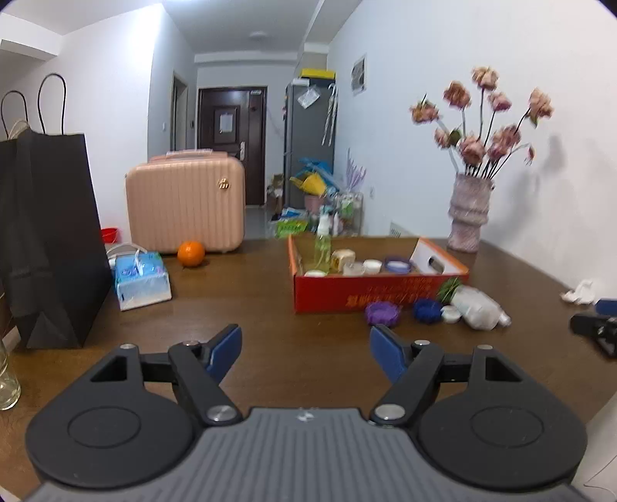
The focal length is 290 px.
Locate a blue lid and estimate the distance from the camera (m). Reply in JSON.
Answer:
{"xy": [427, 310], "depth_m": 0.453}

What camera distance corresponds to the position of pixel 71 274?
34.0cm

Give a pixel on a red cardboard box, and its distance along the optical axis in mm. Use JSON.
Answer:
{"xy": [328, 299], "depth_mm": 465}

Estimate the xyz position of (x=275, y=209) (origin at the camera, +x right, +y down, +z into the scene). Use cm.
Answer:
(-48.6, -74.2, 429.6)

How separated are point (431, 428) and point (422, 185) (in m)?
1.58

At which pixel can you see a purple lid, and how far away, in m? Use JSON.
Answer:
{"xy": [382, 313], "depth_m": 0.444}

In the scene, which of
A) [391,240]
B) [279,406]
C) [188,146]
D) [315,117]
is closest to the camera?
[279,406]

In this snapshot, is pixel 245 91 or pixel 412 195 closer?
pixel 412 195

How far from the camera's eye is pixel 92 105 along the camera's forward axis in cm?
203.4

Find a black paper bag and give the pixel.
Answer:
(50, 239)

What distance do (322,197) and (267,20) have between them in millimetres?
2402

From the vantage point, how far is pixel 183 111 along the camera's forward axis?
3582 mm

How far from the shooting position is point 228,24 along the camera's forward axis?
2.65 meters

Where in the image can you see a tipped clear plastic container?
(478, 307)

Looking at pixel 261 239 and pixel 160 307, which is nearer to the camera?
pixel 160 307

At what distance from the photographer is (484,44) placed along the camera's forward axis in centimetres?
75.5

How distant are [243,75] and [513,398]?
5206 mm

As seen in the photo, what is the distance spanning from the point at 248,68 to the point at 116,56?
2.59 metres

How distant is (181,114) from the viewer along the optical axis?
3.57 m

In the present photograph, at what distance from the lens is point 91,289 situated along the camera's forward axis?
40.7 cm

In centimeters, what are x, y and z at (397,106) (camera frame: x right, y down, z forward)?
(58.2, -98.1, 161.6)

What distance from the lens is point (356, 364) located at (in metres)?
0.36
